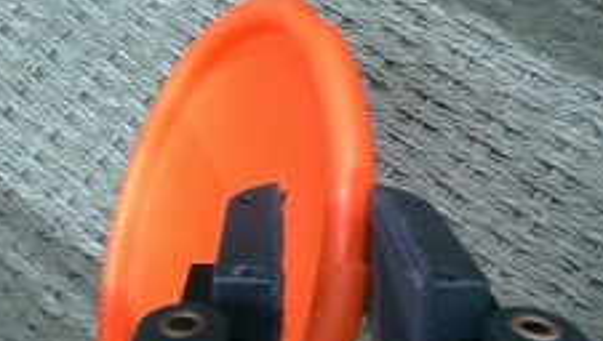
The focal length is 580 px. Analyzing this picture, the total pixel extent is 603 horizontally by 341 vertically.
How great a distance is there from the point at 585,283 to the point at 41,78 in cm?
23.1

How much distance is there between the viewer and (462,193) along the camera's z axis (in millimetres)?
218

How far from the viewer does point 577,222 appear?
0.692 ft

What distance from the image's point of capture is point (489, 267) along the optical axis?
21.1cm

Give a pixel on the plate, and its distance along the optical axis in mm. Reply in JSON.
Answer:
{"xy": [236, 121], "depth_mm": 190}

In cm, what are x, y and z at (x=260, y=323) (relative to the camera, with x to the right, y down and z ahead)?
(-0.5, 2.0, 7.4)

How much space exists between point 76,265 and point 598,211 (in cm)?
19.8

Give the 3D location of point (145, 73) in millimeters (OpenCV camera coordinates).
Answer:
(-66, -41, 244)

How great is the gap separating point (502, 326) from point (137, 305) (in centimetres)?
15.6

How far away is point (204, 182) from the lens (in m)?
0.198

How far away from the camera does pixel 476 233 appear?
8.43 inches

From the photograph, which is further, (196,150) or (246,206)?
(196,150)

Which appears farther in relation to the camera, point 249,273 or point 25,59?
point 25,59

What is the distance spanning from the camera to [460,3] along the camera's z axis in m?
0.235

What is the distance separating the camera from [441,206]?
0.218m

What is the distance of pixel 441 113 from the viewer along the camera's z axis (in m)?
0.226

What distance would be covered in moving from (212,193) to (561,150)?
128 mm

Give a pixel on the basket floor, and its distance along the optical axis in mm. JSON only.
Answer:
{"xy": [569, 30], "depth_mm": 228}

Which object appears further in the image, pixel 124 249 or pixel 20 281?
pixel 20 281
